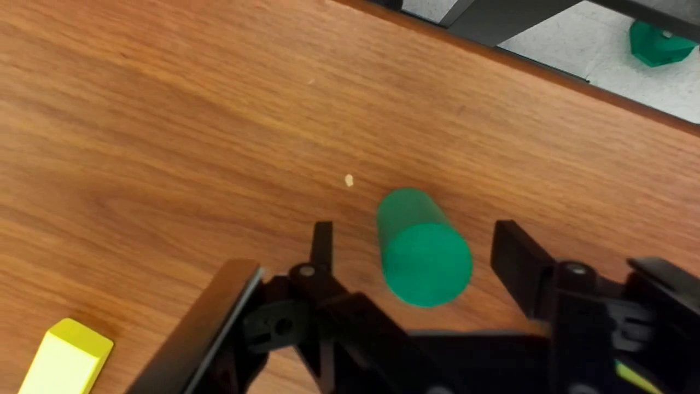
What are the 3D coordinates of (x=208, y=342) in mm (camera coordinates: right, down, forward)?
(-31, 32, 89)

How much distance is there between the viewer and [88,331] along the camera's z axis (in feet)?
0.691

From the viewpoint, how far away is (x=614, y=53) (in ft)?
2.875

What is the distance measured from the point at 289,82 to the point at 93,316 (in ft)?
0.526

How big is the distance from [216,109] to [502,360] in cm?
15.8

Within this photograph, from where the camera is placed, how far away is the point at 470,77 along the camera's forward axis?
18.1cm

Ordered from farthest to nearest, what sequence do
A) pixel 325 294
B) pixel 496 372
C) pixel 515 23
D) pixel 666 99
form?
pixel 666 99
pixel 515 23
pixel 325 294
pixel 496 372

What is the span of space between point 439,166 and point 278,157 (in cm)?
7.6

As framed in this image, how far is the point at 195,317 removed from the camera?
98 mm

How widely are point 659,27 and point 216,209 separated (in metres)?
0.230

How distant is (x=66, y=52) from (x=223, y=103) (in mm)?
76

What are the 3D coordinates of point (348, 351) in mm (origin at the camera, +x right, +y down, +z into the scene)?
(0, 33, 87)

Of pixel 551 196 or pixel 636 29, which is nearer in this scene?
pixel 551 196

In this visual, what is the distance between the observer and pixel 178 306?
208mm

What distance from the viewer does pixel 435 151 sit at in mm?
187

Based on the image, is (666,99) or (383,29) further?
(666,99)

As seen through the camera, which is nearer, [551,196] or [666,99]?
[551,196]

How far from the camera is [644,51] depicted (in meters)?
0.828

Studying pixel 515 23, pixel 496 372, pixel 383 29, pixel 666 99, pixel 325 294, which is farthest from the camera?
pixel 666 99

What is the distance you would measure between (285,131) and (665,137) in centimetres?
17.3

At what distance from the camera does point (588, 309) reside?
0.313 ft

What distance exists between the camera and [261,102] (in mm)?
186

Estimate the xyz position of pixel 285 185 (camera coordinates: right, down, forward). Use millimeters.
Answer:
(-31, -6, 193)
